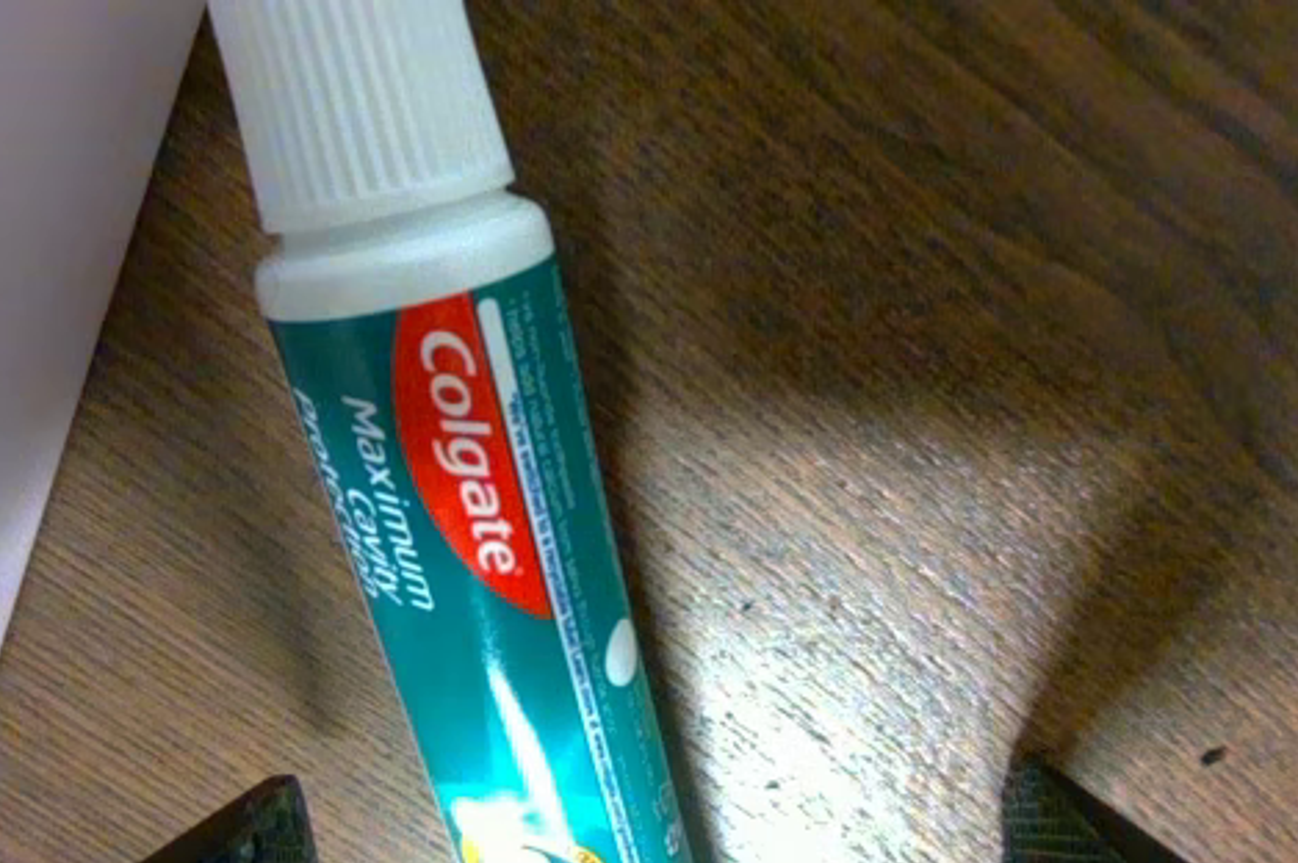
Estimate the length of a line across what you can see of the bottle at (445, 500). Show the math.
True size ≈ 2.1 cm
Opposite edges: (339, 525), (596, 466)
Apparent size = sqrt((596 - 339)^2 + (525 - 466)^2) = 264 px
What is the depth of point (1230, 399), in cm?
7.8
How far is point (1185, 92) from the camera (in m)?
0.069
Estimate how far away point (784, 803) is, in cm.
10.2
